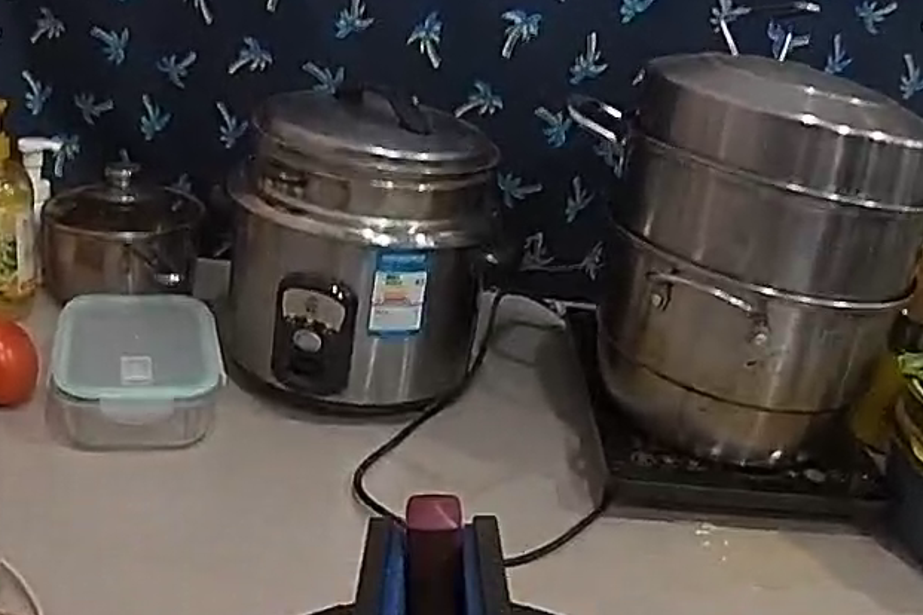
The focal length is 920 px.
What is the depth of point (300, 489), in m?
0.727
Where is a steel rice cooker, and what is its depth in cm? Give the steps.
Pixel: (367, 195)
Edge pixels: (235, 242), (494, 257)
Apparent size = √((494 − 235)² + (257 − 242)²) = 259 px
True size ≈ 23.5 cm
Depth = focal length × true size / apparent size = 920 × 23.5 / 259 = 83.5 cm
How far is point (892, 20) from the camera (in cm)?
94.8
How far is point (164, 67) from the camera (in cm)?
101.7
